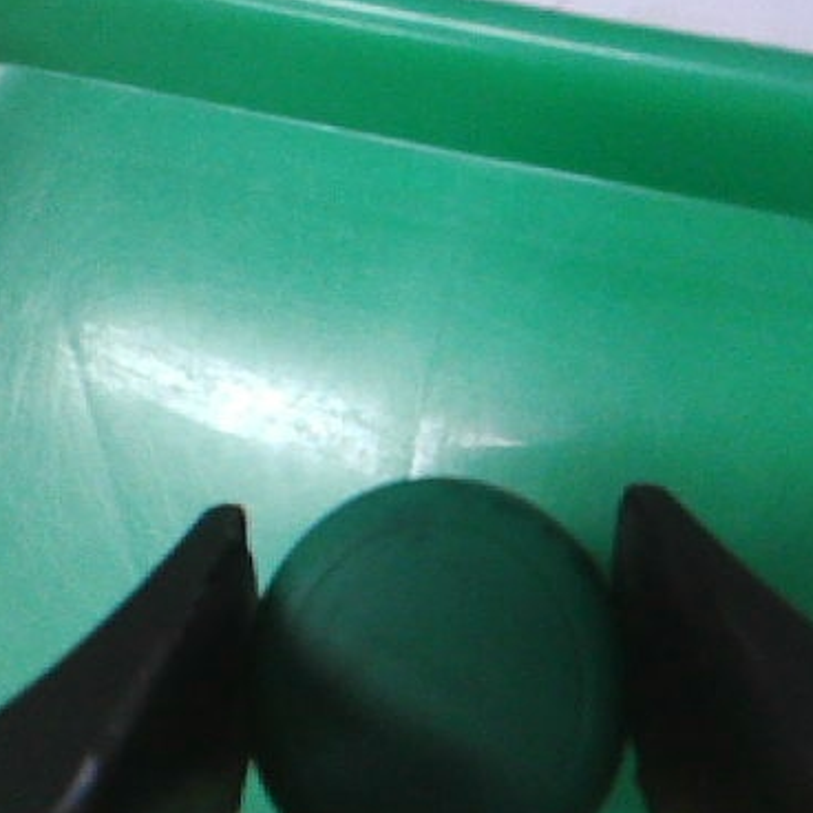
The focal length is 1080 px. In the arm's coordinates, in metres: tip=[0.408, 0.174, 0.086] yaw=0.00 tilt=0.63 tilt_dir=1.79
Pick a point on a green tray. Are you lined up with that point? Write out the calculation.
Green tray: pixel (268, 237)
Spot straight below the gripper: (447, 579)
Error right in the picture ≈ -0.038 m
Error up in the picture ≈ 0.058 m
Picture right, in the arm's axes = (cos(yaw), sin(yaw)) = (cos(0.00), sin(0.00)) = (1.000, 0.000)
Picture up, in the arm's axes = (-sin(yaw), cos(yaw)) = (0.000, 1.000)
Move = error right × picture right + error up × picture up = -0.038 × (1.000, 0.000) + 0.058 × (0.000, 1.000) = (-0.038, 0.058) m
Goal = tip + move = (0.408, 0.174) + (-0.038, 0.058) = (0.370, 0.232) m
Length of the move = √((-0.038)² + 0.058²) = 0.069 m
Lined up (within 0.02 m)? 0.069 ≥ 0.02, so no
